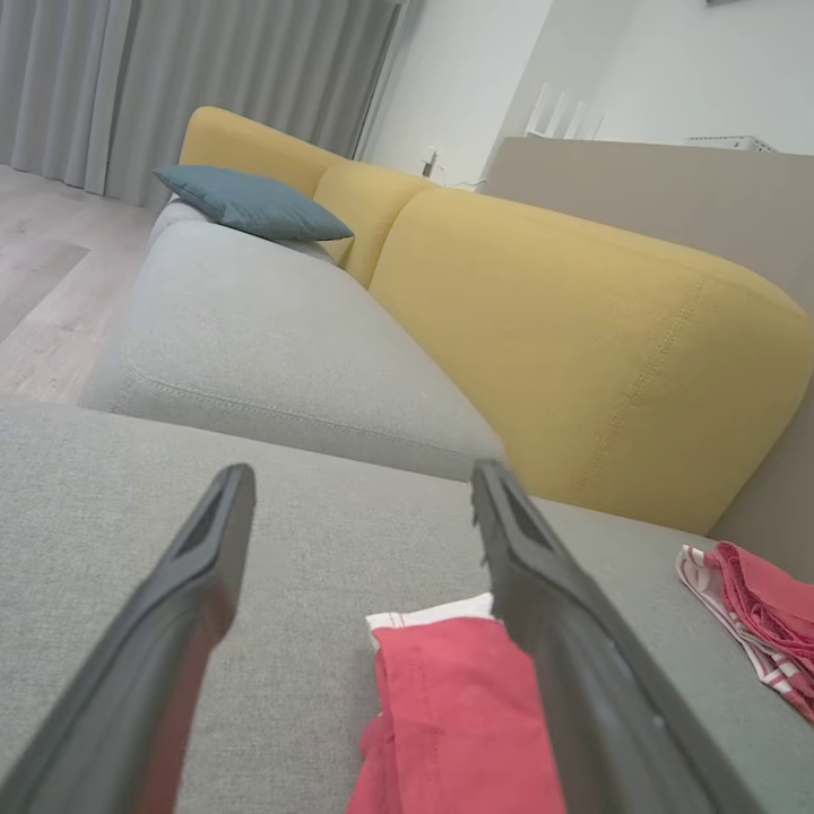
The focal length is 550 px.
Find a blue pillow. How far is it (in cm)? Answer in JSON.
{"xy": [247, 201], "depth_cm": 159.9}
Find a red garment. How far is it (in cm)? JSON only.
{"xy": [457, 742], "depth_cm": 20.7}
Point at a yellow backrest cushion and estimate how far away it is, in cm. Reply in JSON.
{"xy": [623, 348], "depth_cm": 70.5}
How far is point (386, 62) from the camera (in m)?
3.28
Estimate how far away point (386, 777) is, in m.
0.20
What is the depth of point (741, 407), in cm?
71.7
